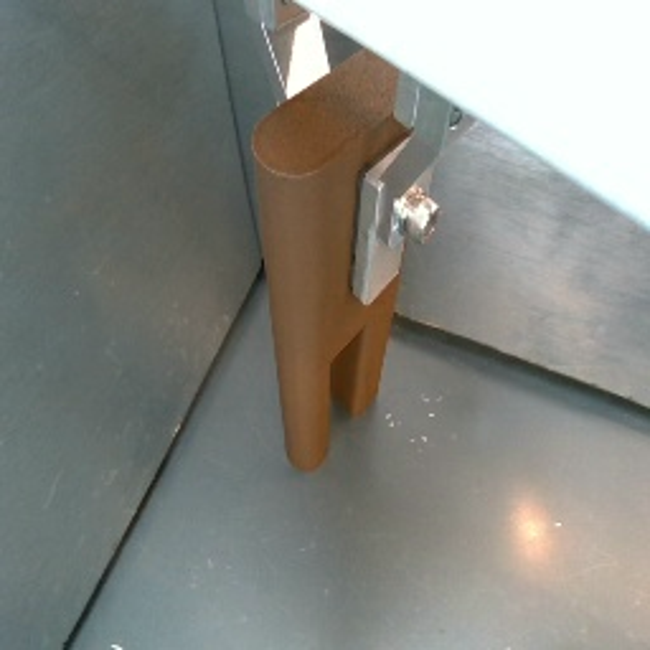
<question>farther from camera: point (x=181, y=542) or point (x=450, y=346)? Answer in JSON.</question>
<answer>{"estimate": "point (x=450, y=346)"}</answer>
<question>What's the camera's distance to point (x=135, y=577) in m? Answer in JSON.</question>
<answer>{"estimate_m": 0.197}</answer>
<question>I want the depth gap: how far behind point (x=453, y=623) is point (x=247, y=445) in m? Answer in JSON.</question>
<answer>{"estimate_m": 0.044}</answer>
